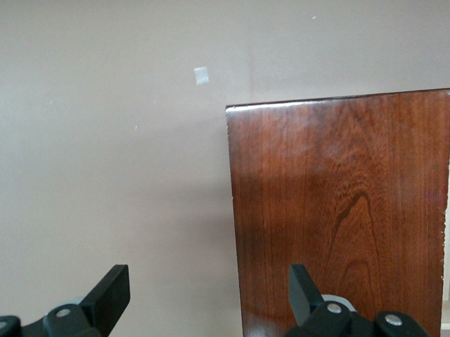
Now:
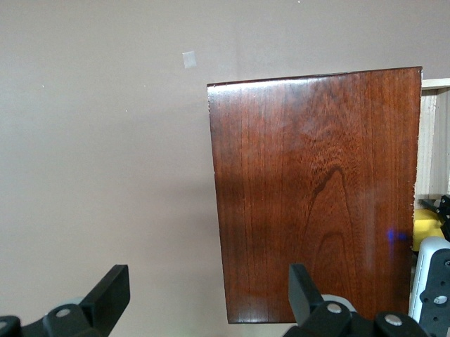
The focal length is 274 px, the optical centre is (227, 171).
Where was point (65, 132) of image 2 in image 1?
[73, 148]
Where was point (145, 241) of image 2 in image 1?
[154, 260]
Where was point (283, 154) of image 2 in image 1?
[305, 178]
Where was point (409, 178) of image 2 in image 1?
[439, 205]
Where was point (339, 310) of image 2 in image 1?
on the gripper
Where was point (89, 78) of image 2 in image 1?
[98, 94]
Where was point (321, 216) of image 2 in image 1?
[345, 244]
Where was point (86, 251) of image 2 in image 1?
[92, 271]
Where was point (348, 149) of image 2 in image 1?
[374, 173]
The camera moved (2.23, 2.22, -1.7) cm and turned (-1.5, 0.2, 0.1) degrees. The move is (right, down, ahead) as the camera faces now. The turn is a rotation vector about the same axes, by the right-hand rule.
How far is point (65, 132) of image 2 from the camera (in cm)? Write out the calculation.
In image 1: (73, 148)
Lens distortion: small
Without the rotation = (73, 148) rotated by (1.5, -0.2, -0.1) degrees = (71, 141)
Parallax in y = 141 - 132 = 9 px, too small to triangulate
Depth ≈ 58.6 cm
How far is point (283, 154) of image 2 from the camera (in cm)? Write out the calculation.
In image 1: (305, 178)
Lens distortion: small
Without the rotation = (305, 178) rotated by (1.5, -0.2, -0.1) degrees = (304, 171)
Parallax in x = 304 - 283 = 21 px
Pixels from centre = 304 - 227 = 77 px
Depth = (focal length · move right - pixels from centre · move ahead) / parallax = (274 · 2.23 - 77 · (-1.7)) / 21 = (611.02 - (-130.9)) / 21 = 741.92 / 21 = 35.3 cm
